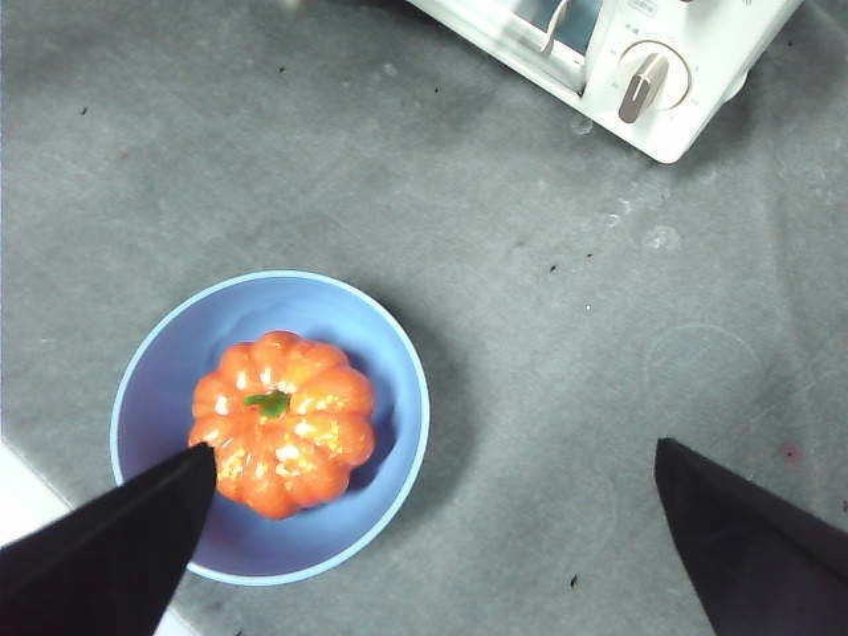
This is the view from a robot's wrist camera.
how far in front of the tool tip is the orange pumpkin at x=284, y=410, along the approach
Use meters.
0.120 m.
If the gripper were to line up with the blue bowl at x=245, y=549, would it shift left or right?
Left.
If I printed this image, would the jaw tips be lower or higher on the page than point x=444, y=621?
Higher.
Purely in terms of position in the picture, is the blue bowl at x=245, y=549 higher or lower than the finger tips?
Lower.
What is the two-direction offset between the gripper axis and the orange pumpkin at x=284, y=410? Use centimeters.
Left by 6.5 cm; down by 5.8 cm.
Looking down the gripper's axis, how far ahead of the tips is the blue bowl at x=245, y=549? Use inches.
4.0 in.
